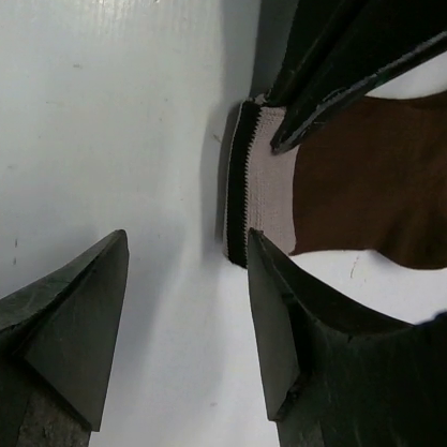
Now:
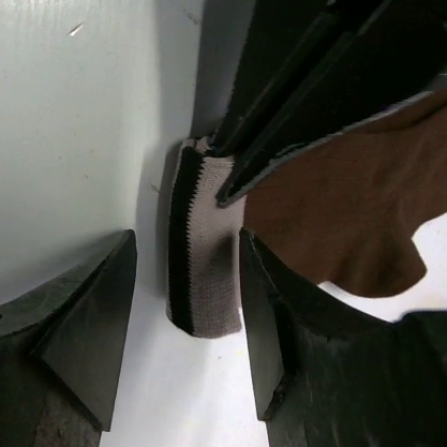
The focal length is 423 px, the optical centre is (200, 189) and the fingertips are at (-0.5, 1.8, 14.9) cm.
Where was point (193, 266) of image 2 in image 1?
[249, 204]
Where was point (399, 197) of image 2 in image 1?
out of view
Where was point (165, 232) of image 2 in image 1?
[225, 177]
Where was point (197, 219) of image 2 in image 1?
[254, 162]
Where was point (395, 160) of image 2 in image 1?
[442, 136]
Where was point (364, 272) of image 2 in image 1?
[411, 245]
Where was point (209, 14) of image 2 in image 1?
out of view
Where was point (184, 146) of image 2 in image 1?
[244, 101]
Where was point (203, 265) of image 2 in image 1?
[258, 203]
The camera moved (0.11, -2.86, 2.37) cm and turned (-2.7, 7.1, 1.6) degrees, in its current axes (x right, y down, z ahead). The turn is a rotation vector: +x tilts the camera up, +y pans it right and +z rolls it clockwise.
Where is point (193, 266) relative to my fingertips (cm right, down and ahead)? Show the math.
In image 1: (249, 204)
Lens distortion: small
Without the rotation = (249, 204) rotated by (2.7, -7.1, -1.6) degrees = (196, 183)
Shift in y = 183 - 266 = -83 px
Pixels from centre = 183 - 189 = -6 px
Depth = (focal length · move down - pixels from centre · move ahead) / shift = (423 · (-2.86) - (-6) · 2.37) / (-83) = (-1209.78 - (-14.22)) / (-83) = -1195.56 / (-83) = 14.4 cm
Right of the camera = (x - centre x) · depth / focal length = (193 - 200) · 14.4 / 423 = -0.2 cm
Down from the camera = (y - centre y) · depth / focal length = (266 - 189) · 14.4 / 423 = 2.6 cm
Offset = (right, down, depth) - fingertips = (-0.2, 2.6, 14.4) - (-0.5, 1.8, 14.9) = (0.3, 0.8, -0.5) cm
Between the fingers? yes
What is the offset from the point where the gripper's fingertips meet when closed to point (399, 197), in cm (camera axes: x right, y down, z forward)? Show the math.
In image 1: out of view, so can't triangulate
Depth ≈ 23.4 cm
Right of the camera = (x - centre x) · depth / focal length = (399 - 200) · 23.4 / 423 = 11.0 cm
Down from the camera = (y - centre y) · depth / focal length = (197 - 189) · 23.4 / 423 = 0.4 cm
Offset = (right, down, depth) - fingertips = (11.0, 0.4, 23.4) - (-0.5, 1.8, 14.9) = (11.5, -1.4, 8.5) cm
Between the fingers? no
